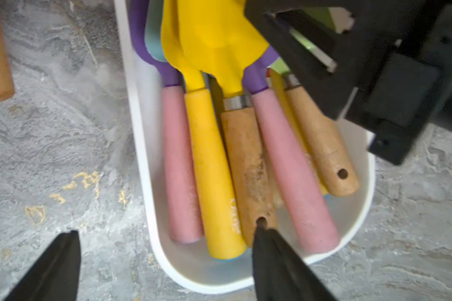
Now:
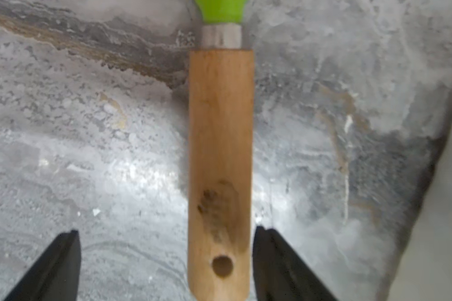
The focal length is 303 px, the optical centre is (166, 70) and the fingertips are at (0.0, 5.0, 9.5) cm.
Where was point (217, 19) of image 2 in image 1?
out of view
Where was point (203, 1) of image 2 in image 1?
out of view
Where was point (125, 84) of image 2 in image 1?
out of view
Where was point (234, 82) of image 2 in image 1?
out of view
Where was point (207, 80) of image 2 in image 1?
out of view
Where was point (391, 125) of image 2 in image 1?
[96, 0]
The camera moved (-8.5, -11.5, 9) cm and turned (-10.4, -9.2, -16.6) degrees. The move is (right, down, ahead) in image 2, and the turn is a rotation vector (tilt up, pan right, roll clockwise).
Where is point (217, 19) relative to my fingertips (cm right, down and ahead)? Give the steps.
In image 1: out of view, so can't triangulate
Depth by eye ≈ 9.6 cm
Right of the camera = (x - centre x) * depth / focal length = (217 - 166) * 9.6 / 303 = 1.6 cm
Down from the camera = (y - centre y) * depth / focal length = (19 - 70) * 9.6 / 303 = -1.6 cm
From the fingertips = (right, down, depth) - fingertips = (1.6, -1.6, 9.6) - (0.0, 5.0, 9.5) = (1.6, -6.6, 0.1) cm
Would the fingertips close on that exact spot? no
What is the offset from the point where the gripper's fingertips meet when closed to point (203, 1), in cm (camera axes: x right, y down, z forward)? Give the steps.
In image 1: out of view, so can't triangulate
Depth by eye ≈ 9.8 cm
Right of the camera = (x - centre x) * depth / focal length = (203 - 166) * 9.8 / 303 = 1.2 cm
Down from the camera = (y - centre y) * depth / focal length = (1 - 70) * 9.8 / 303 = -2.2 cm
From the fingertips = (right, down, depth) - fingertips = (1.2, -2.2, 9.8) - (0.0, 5.0, 9.5) = (1.2, -7.2, 0.3) cm
Would the fingertips close on that exact spot? no
